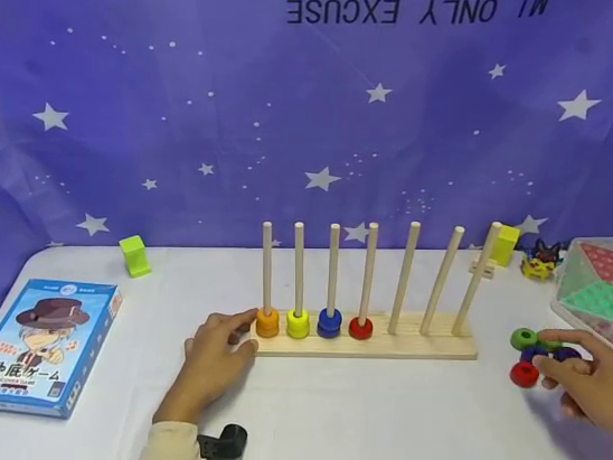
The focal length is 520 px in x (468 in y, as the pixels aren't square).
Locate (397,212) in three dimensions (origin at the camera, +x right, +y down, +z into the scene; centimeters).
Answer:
(12.7, -2.8, 76.0)

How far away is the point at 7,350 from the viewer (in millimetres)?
603

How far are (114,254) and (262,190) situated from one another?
0.261 meters

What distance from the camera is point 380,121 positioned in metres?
0.629

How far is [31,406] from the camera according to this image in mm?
559

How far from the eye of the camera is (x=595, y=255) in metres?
0.793

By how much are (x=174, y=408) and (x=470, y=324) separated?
388 millimetres

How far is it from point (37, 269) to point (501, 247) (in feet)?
2.148

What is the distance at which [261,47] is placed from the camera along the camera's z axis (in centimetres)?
55.7

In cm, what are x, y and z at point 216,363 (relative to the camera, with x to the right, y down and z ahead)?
(-9.9, 16.1, 57.4)

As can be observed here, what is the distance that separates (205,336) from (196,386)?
75 millimetres

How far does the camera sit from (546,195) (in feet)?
2.484

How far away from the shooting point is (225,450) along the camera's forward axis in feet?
1.768

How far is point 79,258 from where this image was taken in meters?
0.761

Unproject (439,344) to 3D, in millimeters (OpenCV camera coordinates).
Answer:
(161, 154, 671)

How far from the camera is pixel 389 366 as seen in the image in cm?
64.6
